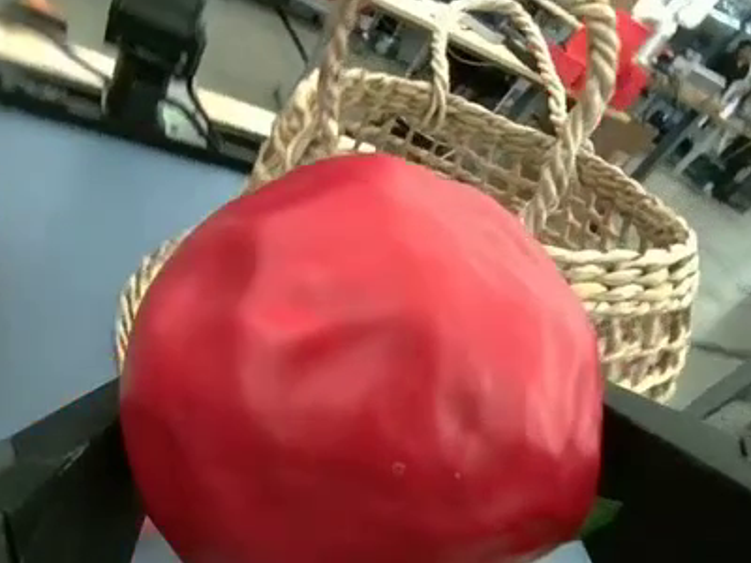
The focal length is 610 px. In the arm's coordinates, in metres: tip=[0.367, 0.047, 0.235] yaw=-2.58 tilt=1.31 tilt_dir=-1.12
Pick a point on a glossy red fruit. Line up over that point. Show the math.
Glossy red fruit: pixel (363, 406)
Where the gripper would land: below the image
Offset right in the image ≈ -0.016 m
Offset up in the image ≈ -0.037 m (as if seen from straight overhead; perspective puts the point's pixel above the landing spot)
Image right, in the arm's axes = (cos(yaw), sin(yaw)) = (cos(-2.58), sin(-2.58)) = (-0.846, -0.533)
Image up, in the arm's axes = (-sin(yaw), cos(yaw)) = (0.533, -0.846)
Move = offset right × image right + offset up × image up = -0.016 × (-0.846, -0.533) + (-0.037) × (0.533, -0.846) = (-0.006, 0.040) m
New position = tip + move = (0.367, 0.047) + (-0.006, 0.040) = (0.361, 0.087) m
Distance to move = √((-0.006)² + 0.040²) = 0.040 m
Lined up already (within 0.02 m)? 0.040 ≥ 0.02, so no
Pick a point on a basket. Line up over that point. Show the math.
Basket: pixel (562, 181)
Where the gripper would land: below the image
Offset right in the image ≈ 0.107 m
Offset up in the image ≈ 0.146 m
Image right, in the arm's axes = (cos(yaw), sin(yaw)) = (cos(-2.58), sin(-2.58)) = (-0.846, -0.533)
Image up, in the arm's axes = (-sin(yaw), cos(yaw)) = (0.533, -0.846)
Move = offset right × image right + offset up × image up = 0.107 × (-0.846, -0.533) + 0.146 × (0.533, -0.846) = (-0.013, -0.181) m
New position = tip + move = (0.367, 0.047) + (-0.013, -0.181) = (0.354, -0.134) m
Distance to move = √((-0.013)² + (-0.181)²) = 0.181 m
Lined up already (within 0.02 m)? 0.181 ≥ 0.02, so no
